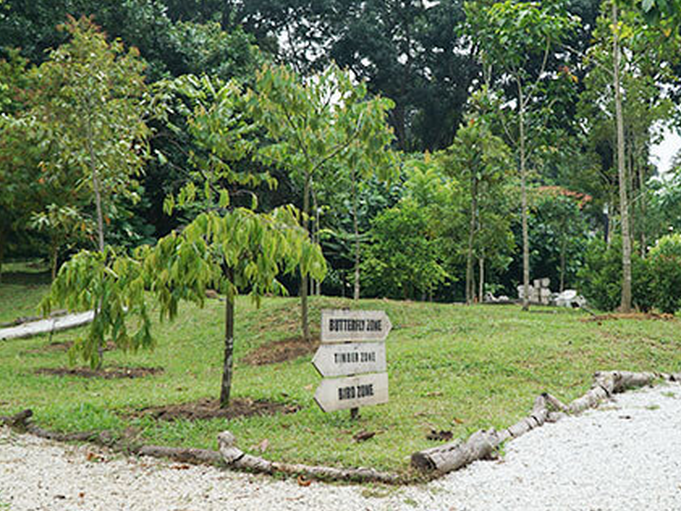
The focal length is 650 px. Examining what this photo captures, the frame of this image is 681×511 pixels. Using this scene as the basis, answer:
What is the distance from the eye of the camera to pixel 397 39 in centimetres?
2863

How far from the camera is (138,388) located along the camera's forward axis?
23.2ft

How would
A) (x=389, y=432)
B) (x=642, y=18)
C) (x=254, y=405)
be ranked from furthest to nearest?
(x=642, y=18)
(x=254, y=405)
(x=389, y=432)

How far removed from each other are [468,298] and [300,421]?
10.1 m

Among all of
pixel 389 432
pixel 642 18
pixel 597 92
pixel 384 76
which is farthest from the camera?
pixel 384 76

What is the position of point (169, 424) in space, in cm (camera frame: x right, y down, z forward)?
(-125, 125, 494)

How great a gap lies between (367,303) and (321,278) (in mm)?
5987

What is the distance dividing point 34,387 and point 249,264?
3659 millimetres

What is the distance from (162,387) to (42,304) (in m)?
1.97

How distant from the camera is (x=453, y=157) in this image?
13.6 m

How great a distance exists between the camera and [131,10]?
20.2 m

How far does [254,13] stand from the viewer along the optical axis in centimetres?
2811

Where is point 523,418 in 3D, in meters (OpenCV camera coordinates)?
(1.36, 1.21, 4.69)

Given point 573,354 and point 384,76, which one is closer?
point 573,354

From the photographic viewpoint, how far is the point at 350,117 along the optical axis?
8.69 m

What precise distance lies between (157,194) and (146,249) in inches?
631

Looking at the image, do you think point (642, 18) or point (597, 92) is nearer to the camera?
point (642, 18)

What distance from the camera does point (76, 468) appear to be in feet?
13.5

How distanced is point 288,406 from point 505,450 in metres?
2.00

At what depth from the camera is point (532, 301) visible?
18.4 metres

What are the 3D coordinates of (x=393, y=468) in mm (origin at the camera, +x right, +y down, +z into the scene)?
(307, 1207, 3655)

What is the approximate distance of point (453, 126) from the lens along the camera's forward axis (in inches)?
1126

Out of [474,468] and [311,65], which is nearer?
[474,468]
